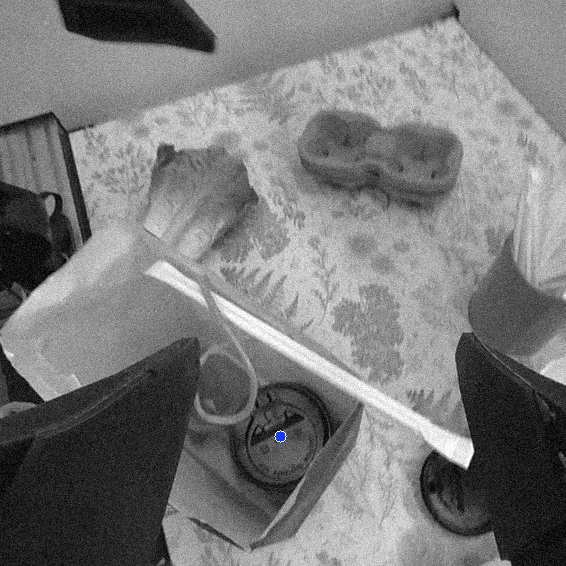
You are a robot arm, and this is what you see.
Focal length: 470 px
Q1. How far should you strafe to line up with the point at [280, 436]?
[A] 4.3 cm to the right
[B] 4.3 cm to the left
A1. B

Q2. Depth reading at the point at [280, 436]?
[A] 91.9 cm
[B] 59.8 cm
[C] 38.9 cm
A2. C

